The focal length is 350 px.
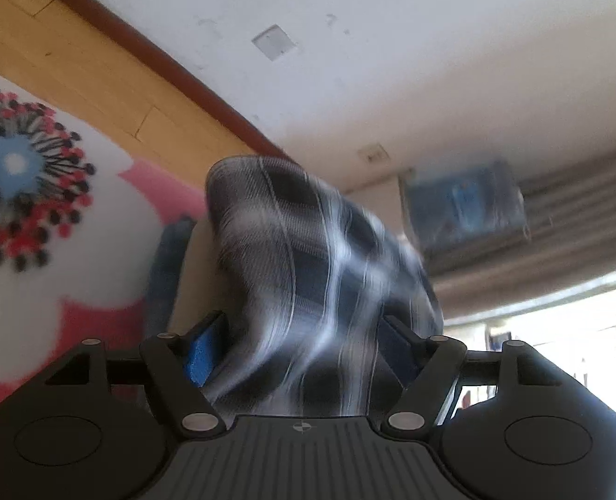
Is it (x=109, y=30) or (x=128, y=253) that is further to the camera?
(x=109, y=30)

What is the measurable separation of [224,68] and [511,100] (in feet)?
2.615

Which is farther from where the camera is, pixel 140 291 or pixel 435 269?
pixel 435 269

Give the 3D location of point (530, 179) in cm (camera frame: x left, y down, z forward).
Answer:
(-77.6, -23.6, 102.3)

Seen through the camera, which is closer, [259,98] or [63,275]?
[63,275]

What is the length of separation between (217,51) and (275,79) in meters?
0.175

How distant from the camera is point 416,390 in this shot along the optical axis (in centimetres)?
7.1

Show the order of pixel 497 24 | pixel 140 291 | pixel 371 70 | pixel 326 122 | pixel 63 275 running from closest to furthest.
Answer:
pixel 63 275 → pixel 140 291 → pixel 497 24 → pixel 371 70 → pixel 326 122

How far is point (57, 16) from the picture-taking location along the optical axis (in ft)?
1.922

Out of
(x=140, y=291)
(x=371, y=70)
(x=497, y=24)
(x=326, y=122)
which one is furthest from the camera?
(x=326, y=122)

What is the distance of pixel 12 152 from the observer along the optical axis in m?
0.134

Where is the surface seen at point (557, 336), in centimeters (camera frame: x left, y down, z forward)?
(-137.1, 49.2, 152.7)

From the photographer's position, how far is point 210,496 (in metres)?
0.042

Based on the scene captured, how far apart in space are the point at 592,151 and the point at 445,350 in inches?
49.04

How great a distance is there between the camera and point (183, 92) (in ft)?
3.041

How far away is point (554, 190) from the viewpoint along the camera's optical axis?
0.947 m

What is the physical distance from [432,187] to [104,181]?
0.985 m

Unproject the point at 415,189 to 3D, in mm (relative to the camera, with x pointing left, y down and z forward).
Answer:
(-336, -187, 1049)

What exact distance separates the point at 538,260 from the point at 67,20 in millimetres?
1547

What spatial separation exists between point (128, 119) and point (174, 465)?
2.996 feet

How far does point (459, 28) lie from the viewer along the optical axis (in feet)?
2.127

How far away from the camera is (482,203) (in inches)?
36.86

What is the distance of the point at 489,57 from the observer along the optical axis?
0.697 m
